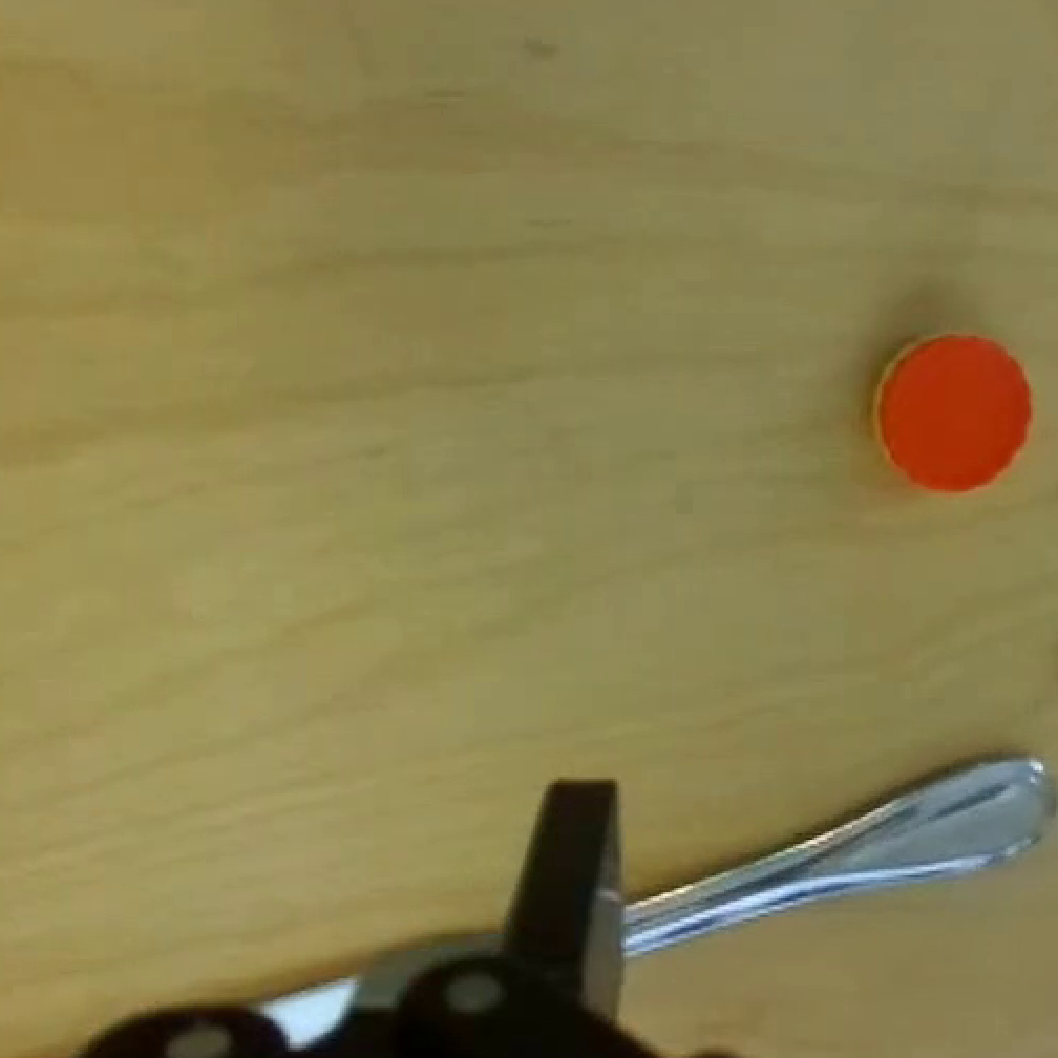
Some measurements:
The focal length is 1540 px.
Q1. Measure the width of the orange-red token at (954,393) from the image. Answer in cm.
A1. 3.2 cm

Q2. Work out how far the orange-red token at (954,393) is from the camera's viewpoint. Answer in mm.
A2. 314 mm

